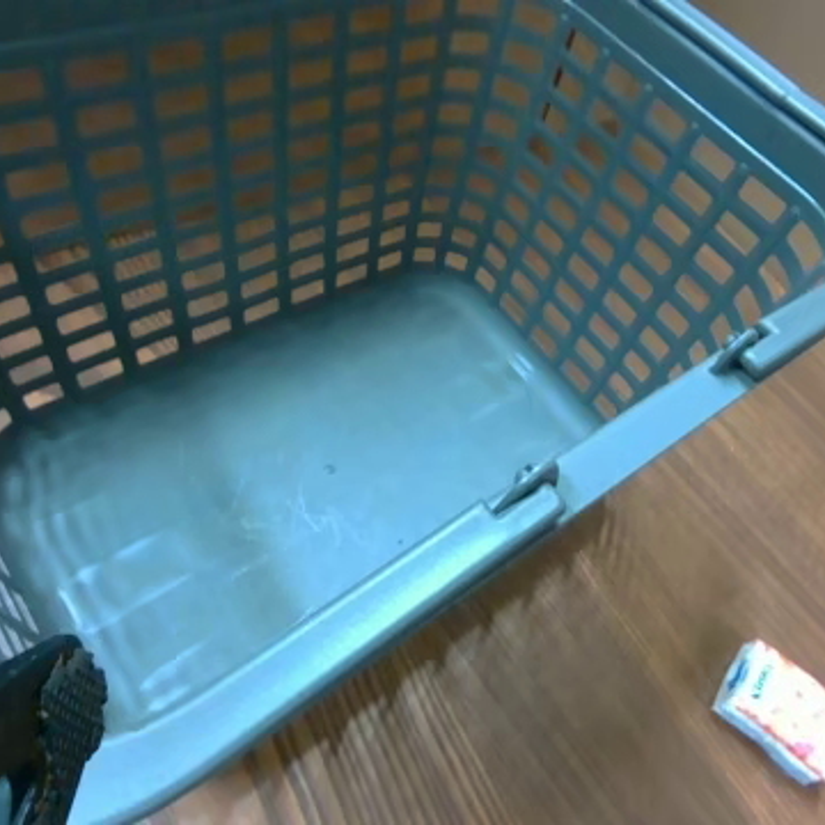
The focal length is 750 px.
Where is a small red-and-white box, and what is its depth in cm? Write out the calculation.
Position in the image: (780, 711)
Endpoints: (757, 747), (815, 679)
Size in the image = sqrt((815 - 757)^2 + (747 - 679)^2) = 89 px
True size: about 5.7 cm
Distance = focal length * true size / size in the image = 750 * 5.7 / 89 = 48.0 cm
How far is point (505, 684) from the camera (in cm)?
44.9
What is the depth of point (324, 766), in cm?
40.2
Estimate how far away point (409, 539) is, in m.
0.460
